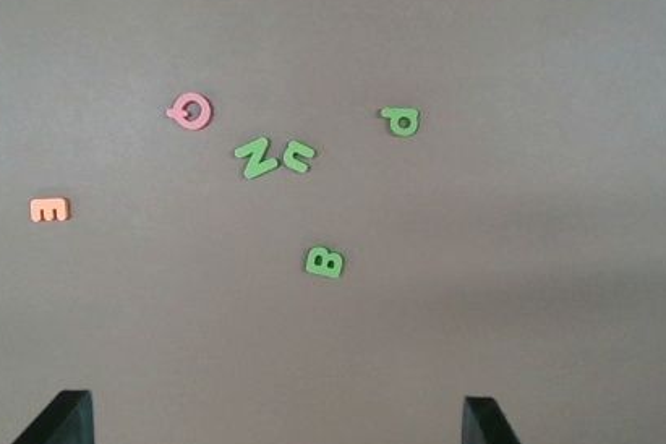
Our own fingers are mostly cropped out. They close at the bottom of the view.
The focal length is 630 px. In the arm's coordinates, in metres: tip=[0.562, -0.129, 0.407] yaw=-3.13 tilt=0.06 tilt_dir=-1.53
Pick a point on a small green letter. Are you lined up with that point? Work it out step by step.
Small green letter: pixel (324, 263)
Going straight down, the gripper lands at: (308, 246)
Error right in the picture ≈ 0.015 m
Error up in the picture ≈ -0.015 m
Picture right, in the arm's axes = (cos(yaw), sin(yaw)) = (cos(-3.13), sin(-3.13)) = (-1.000, -0.012)
Picture up, in the arm's axes = (-sin(yaw), cos(yaw)) = (0.012, -1.000)
Move = error right × picture right + error up × picture up = 0.015 × (-1.000, -0.012) + (-0.015) × (0.012, -1.000) = (-0.015, 0.015) m
New position = tip + move = (0.562, -0.129) + (-0.015, 0.015) = (0.547, -0.114) m
Length of the move = √((-0.015)² + 0.015²) = 0.021 m
Lined up (within 0.02 m)? 0.021 ≥ 0.02, so no
